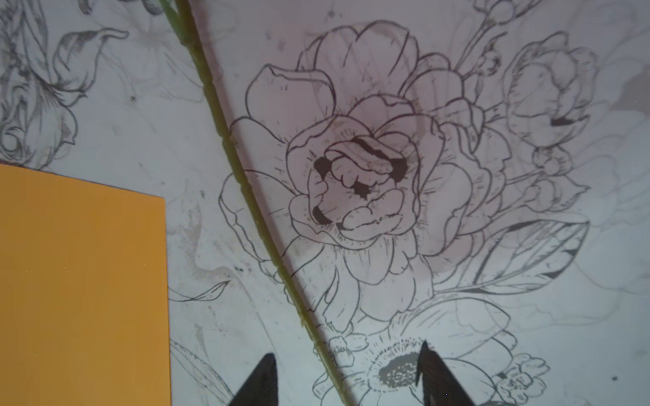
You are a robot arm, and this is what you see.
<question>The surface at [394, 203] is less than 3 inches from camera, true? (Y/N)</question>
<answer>N.</answer>
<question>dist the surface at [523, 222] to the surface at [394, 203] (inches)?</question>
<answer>About 1.9 inches.</answer>
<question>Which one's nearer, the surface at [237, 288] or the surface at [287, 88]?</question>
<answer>The surface at [287, 88].</answer>
